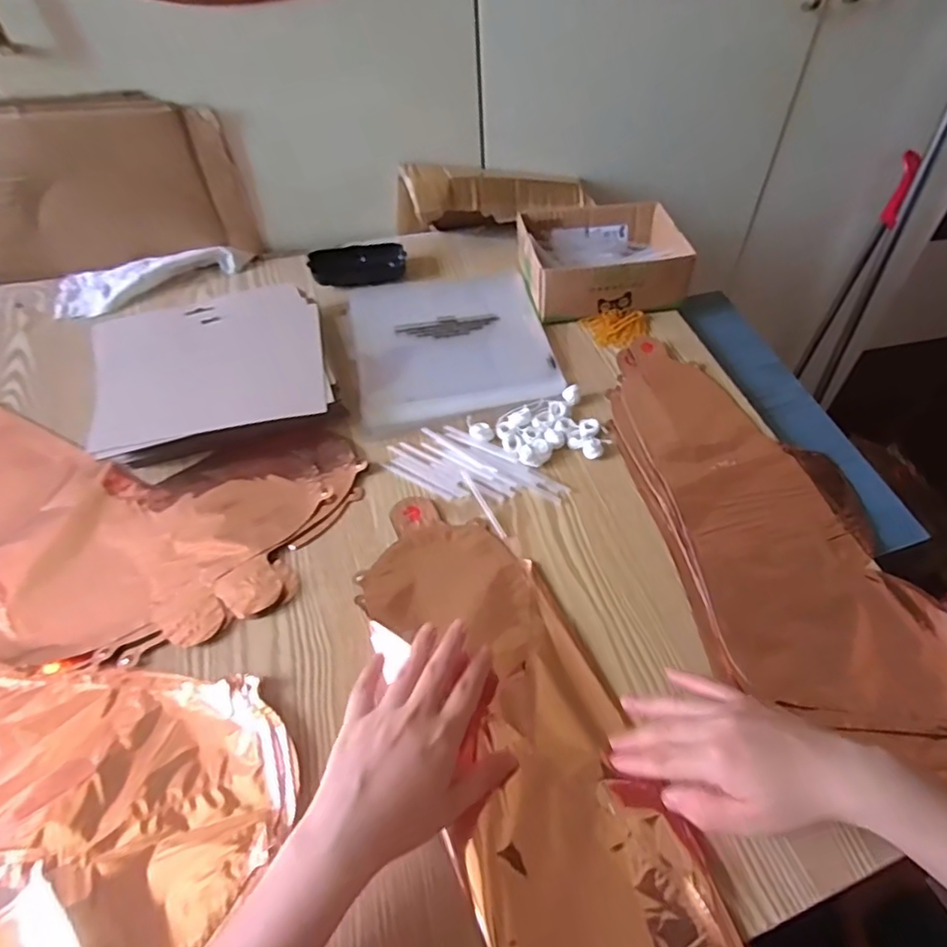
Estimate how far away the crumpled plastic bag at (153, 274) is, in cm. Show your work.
Edge pixels: (54, 303), (254, 257)
Real span ≈ 22.8 cm
Span in pixels = √((254 - 54)² + (303 - 257)²) = 205 px
Focal length ≈ 600 px
Depth = focal length × real span / span in pixels = 600 × 22.8 / 205 = 66.7 cm
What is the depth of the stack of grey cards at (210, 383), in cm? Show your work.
Edge pixels: (95, 396), (322, 348)
Real span ≈ 22.4 cm
Span in pixels = √((322 - 95)² + (396 - 348)²) = 232 px
Depth = focal length × real span / span in pixels = 600 × 22.4 / 232 = 57.9 cm
